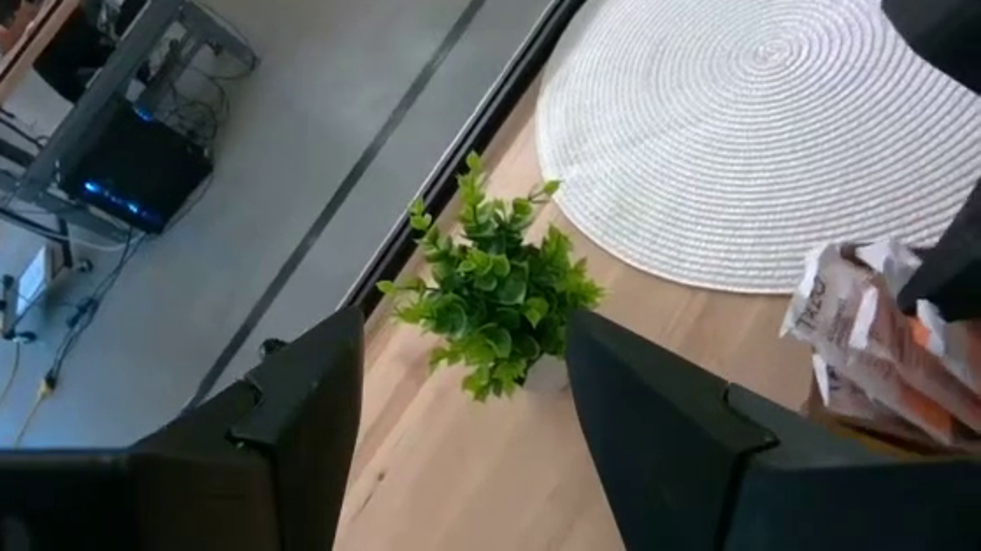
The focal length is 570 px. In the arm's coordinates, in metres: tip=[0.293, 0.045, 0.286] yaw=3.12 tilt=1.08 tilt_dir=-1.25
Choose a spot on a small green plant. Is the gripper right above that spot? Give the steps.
Small green plant: pixel (499, 286)
Spot straight below the gripper: (719, 540)
Gap right in the picture ≈ -0.058 m
Gap up in the picture ≈ 0.108 m
Picture right, in the arm's axes = (cos(yaw), sin(yaw)) = (cos(3.12), sin(3.12)) = (-1.000, 0.022)
Picture up, in the arm's axes = (-sin(yaw), cos(yaw)) = (-0.022, -1.000)
Move = gap right × picture right + gap up × picture up = -0.058 × (-1.000, 0.022) + 0.108 × (-0.022, -1.000) = (0.056, -0.109) m
Target = tip + move = (0.293, 0.045) + (0.056, -0.109) = (0.349, -0.064) m
Distance to move = √(0.056² + (-0.109)²) = 0.123 m
Lined up (within 0.02 m)? 0.123 ≥ 0.02, so no
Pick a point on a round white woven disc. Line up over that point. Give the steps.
Round white woven disc: pixel (771, 78)
Spot straight below the gripper: (719, 540)
Gap right in the picture ≈ 0.120 m
Gap up in the picture ≈ 0.284 m
Picture right, in the arm's axes = (cos(yaw), sin(yaw)) = (cos(3.12), sin(3.12)) = (-1.000, 0.022)
Picture up, in the arm's axes = (-sin(yaw), cos(yaw)) = (-0.022, -1.000)
Move = gap right × picture right + gap up × picture up = 0.120 × (-1.000, 0.022) + 0.284 × (-0.022, -1.000) = (-0.126, -0.281) m
Target = tip + move = (0.293, 0.045) + (-0.126, -0.281) = (0.167, -0.236) m
Distance to move = √((-0.126)² + (-0.281)²) = 0.308 m
Lined up before moving (within 0.02 m)? 0.308 ≥ 0.02, so no
